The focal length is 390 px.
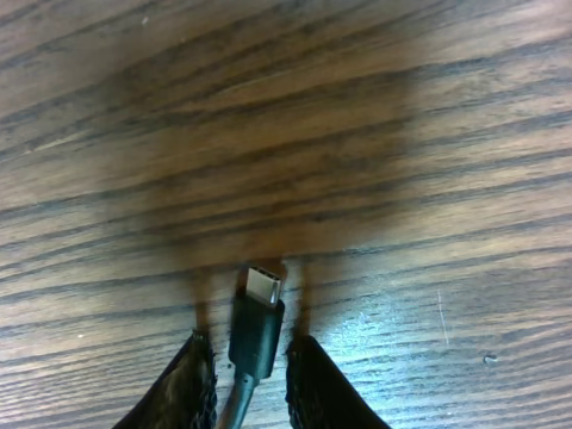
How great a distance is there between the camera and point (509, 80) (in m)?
0.07

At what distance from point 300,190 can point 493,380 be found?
74 millimetres

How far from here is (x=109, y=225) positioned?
85 mm

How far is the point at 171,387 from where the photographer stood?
64mm

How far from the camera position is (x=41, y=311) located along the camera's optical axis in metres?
0.09

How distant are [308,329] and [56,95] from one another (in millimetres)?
76

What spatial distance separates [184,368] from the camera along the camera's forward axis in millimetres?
72

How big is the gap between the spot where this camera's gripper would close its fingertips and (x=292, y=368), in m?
0.009

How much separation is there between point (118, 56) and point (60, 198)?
0.03 m

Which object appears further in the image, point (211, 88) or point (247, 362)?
point (247, 362)

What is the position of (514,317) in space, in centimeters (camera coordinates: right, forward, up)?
(5.4, 9.5, -2.5)

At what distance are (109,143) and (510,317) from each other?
3.93 inches

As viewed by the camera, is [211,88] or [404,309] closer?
[211,88]

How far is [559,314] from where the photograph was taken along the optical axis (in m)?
0.10

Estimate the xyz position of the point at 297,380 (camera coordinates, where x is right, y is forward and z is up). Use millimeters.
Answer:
(2, 90, -39)

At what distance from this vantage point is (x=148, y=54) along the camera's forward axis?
70 millimetres

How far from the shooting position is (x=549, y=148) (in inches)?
3.09

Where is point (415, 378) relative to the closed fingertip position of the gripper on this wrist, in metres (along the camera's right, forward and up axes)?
(0.040, 0.009, -0.009)

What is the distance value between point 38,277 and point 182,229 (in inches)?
1.55

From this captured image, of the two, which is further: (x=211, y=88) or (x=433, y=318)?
(x=433, y=318)

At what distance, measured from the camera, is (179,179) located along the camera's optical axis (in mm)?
80

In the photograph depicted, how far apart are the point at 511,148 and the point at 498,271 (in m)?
0.03

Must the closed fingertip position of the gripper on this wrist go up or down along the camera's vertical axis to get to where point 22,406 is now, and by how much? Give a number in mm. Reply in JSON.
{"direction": "down", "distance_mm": 22}

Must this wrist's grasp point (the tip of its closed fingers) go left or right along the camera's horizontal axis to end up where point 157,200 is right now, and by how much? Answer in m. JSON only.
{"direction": "left", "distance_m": 0.022}

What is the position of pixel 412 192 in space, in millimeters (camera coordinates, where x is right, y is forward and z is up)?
(26, 82, 5)
